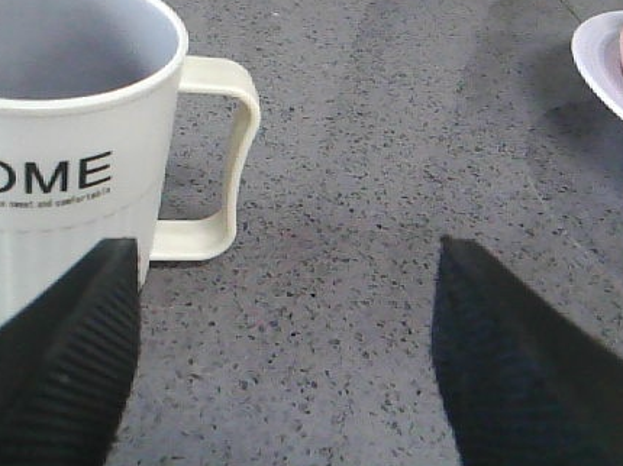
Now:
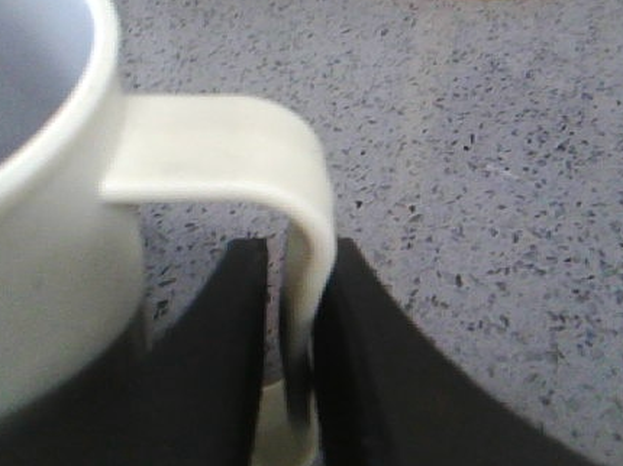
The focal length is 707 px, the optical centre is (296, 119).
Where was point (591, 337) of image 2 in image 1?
out of view
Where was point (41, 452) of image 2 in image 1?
on the gripper
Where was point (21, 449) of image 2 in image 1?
on the gripper
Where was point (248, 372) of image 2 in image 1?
on the gripper
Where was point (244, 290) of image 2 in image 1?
on the gripper
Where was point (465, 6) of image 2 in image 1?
out of view
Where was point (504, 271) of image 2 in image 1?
out of view
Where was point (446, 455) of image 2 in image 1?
on the gripper
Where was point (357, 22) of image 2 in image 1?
out of view
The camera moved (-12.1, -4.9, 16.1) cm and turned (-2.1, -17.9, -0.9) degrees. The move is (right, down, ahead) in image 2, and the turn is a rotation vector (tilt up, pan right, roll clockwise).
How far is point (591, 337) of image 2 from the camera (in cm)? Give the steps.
Match in image 1: out of view, so can't triangulate
Estimated depth ≈ 16.0 cm
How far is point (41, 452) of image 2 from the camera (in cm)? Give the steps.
Match in image 1: it moves with the camera, so can't triangulate
Estimated depth ≈ 6.0 cm
